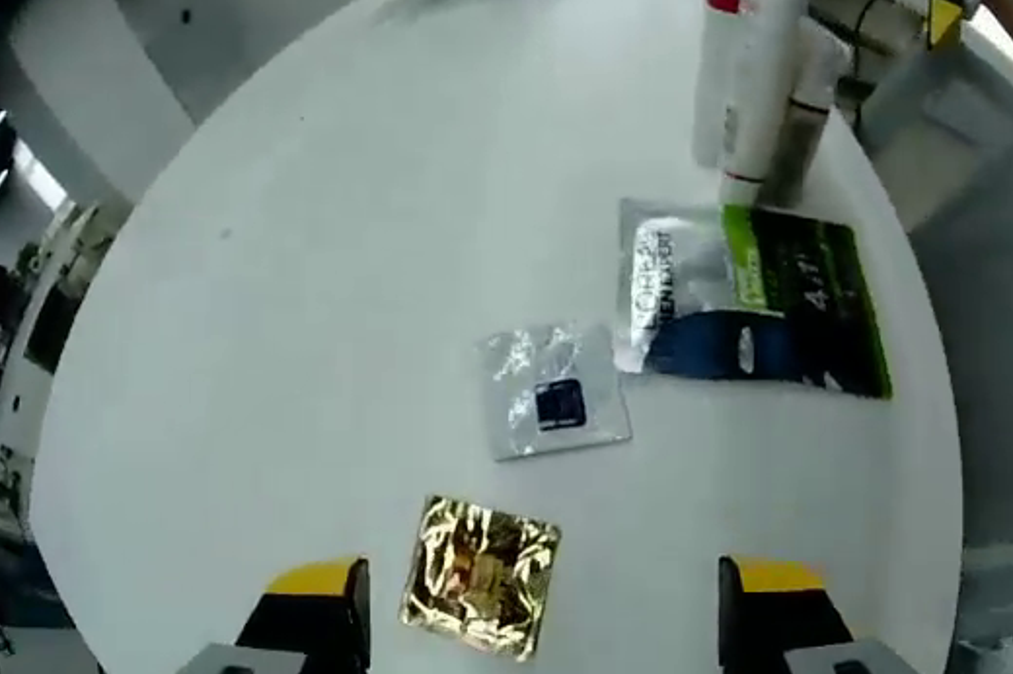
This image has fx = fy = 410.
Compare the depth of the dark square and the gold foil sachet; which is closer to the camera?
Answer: The gold foil sachet is nearer the lens.
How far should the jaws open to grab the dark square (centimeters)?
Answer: Something like 2.1 cm.
